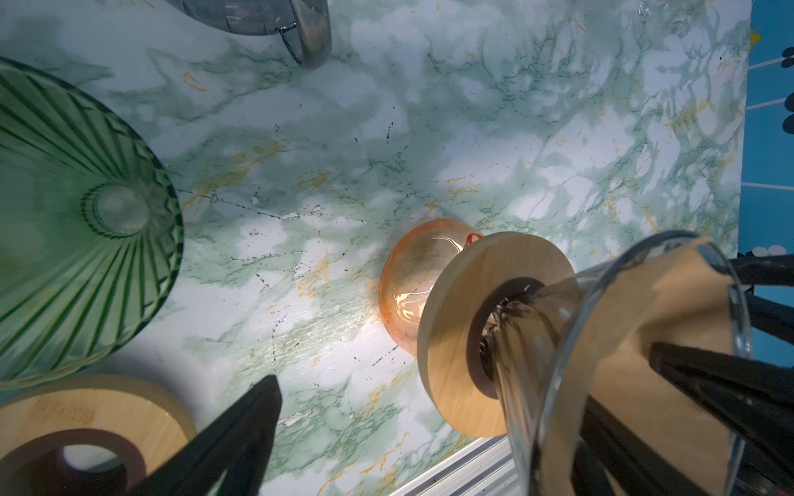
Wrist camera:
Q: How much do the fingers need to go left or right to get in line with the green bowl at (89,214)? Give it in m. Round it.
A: 0.17 left
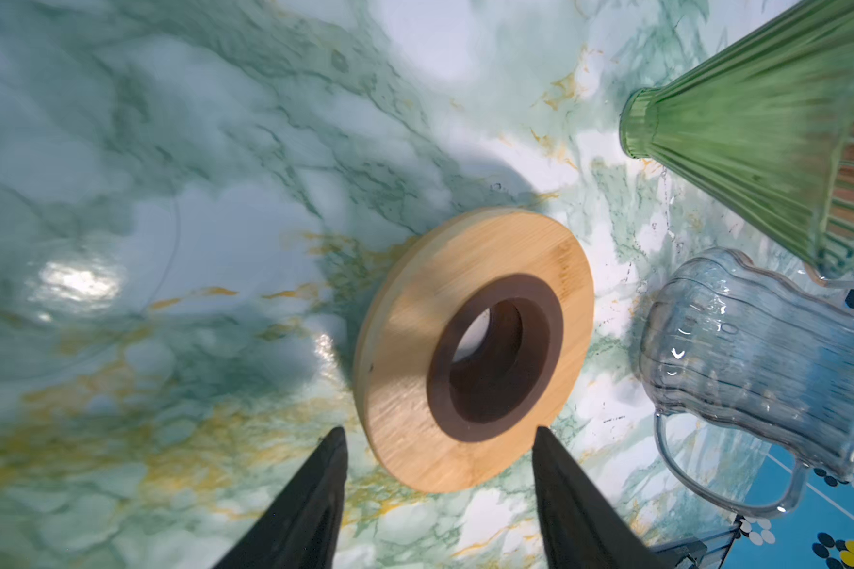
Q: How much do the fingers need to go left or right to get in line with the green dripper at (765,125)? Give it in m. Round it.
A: 0.10 right
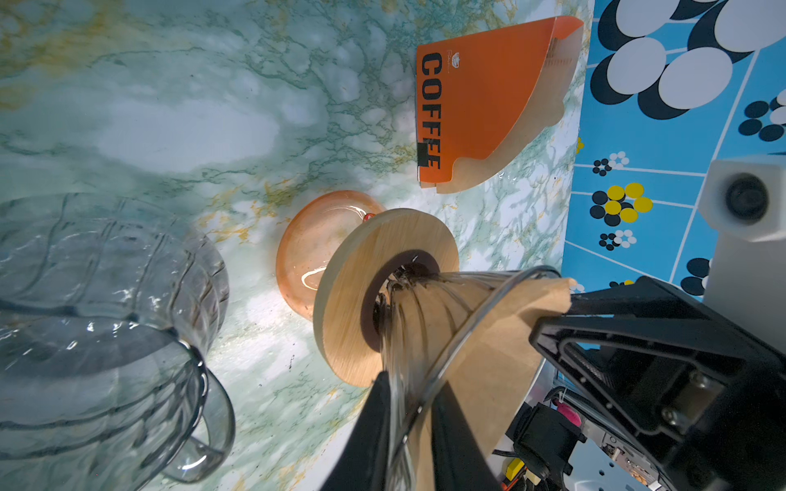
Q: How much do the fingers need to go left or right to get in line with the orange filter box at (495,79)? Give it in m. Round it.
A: 0.06 right
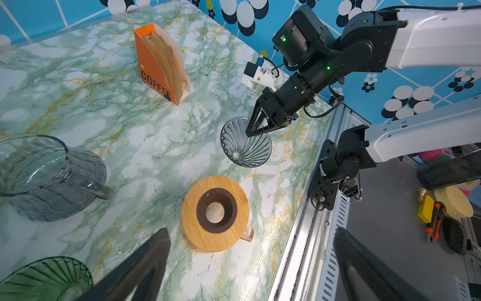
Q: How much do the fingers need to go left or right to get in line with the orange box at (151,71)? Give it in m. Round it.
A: 0.22 left
